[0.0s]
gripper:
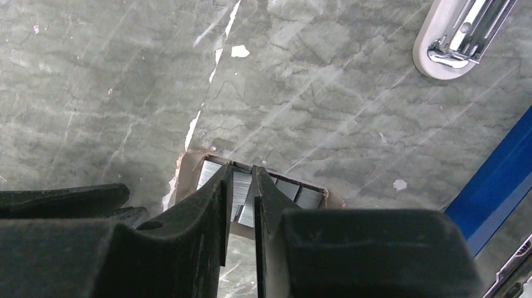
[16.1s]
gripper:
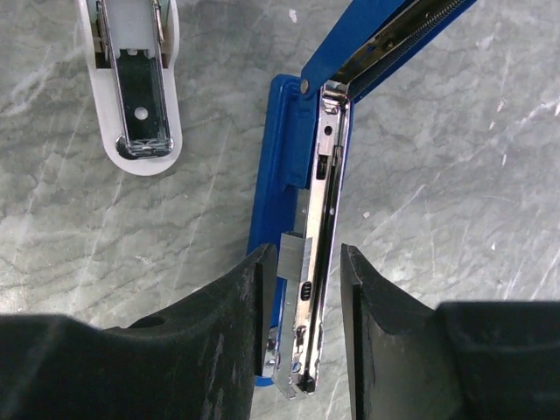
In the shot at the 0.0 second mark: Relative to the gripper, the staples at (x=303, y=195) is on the right.
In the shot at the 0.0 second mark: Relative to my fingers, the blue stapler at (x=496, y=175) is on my right.
